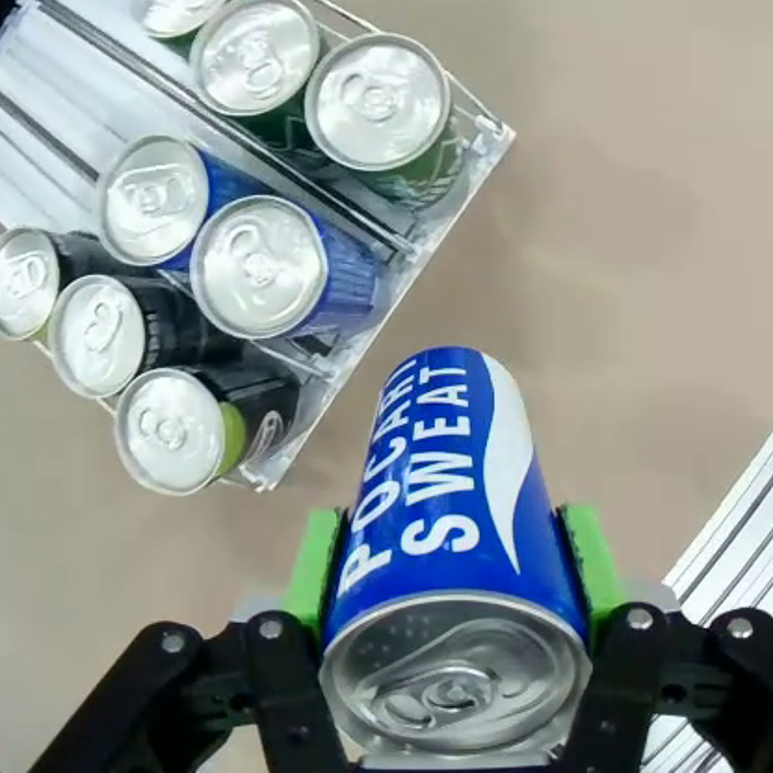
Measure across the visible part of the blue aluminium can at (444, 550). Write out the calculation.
True span ≈ 4.3 cm
Endpoints: (342, 550), (567, 550)
Apparent span = 567 - 342 = 225 px
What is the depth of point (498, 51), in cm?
36.4
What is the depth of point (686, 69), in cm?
35.6
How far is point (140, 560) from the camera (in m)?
0.390
